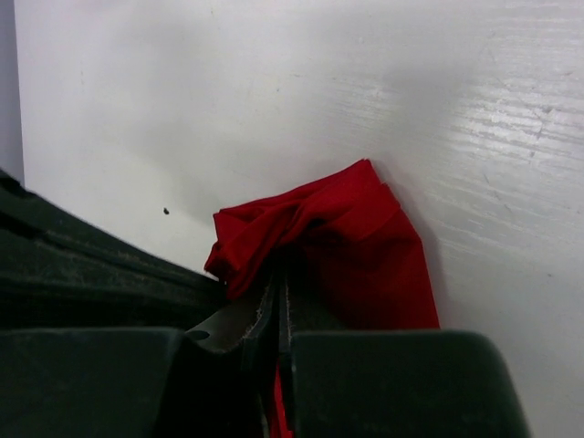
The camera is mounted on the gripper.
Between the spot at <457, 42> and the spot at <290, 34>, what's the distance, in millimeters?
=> approx 67 millimeters
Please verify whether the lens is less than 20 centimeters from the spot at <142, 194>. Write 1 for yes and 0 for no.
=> 0
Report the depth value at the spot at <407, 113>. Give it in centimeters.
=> Depth: 11.4 centimeters.
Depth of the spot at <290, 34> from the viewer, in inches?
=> Close to 5.6 inches.
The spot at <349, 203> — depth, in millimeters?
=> 115 millimeters, roughly.
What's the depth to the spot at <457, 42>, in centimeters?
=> Its depth is about 10.2 centimeters.
